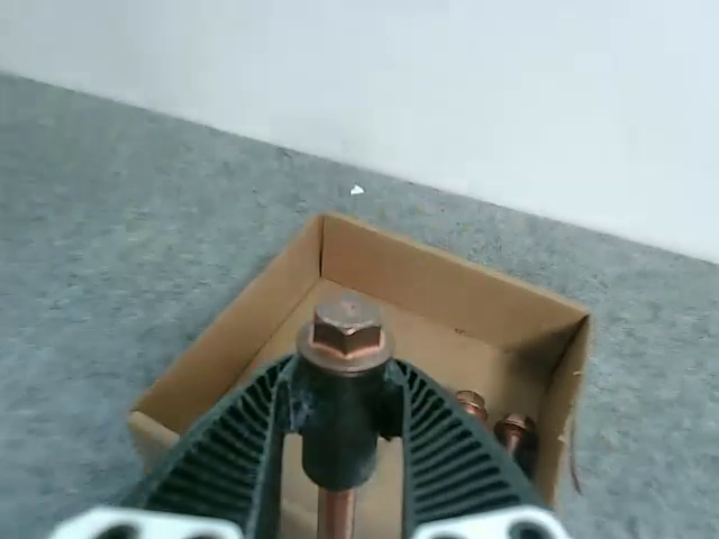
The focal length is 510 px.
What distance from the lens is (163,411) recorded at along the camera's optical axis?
21.0cm

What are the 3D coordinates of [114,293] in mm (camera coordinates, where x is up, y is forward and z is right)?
(-14, 302, -154)

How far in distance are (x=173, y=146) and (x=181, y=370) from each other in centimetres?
26.8

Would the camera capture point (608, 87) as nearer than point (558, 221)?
Yes

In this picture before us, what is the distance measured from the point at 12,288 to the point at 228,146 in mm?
195

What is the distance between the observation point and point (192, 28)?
394mm

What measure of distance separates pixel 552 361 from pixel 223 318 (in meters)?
0.172

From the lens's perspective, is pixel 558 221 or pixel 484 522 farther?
pixel 558 221

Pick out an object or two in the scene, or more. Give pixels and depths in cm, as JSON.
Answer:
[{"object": "copper bolt", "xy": [344, 331], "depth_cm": 10.4}, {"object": "black sleeve", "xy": [337, 432], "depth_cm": 11.3}]

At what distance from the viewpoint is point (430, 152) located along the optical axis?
1.279 ft

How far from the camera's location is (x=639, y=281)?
339mm

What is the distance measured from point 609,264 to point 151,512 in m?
0.340

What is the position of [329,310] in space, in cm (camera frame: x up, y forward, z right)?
(-0.9, 10.9, -0.9)

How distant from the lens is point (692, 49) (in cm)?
28.8

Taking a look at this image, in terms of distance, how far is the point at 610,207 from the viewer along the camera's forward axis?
36.7cm

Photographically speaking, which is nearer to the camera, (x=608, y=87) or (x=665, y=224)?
(x=608, y=87)

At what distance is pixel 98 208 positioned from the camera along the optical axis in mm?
357

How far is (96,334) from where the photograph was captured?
280 mm
